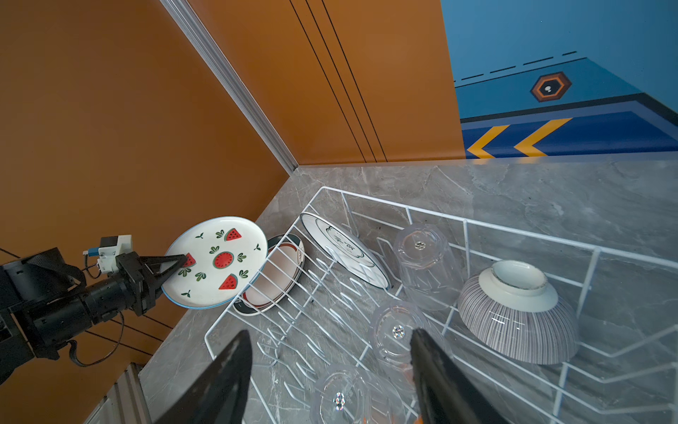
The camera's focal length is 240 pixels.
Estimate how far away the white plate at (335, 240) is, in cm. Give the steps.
Actual size ≈ 17.6 cm
Edge pixels: (302, 213), (389, 284)
Apparent size = √((389 − 302)² + (284 − 213)²) = 112 px
Distance from the camera = focal length × actual size / apparent size = 240 × 17.6 / 112 = 37.7 cm
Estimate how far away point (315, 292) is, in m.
0.483
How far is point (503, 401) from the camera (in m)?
0.262
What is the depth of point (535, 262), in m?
0.332
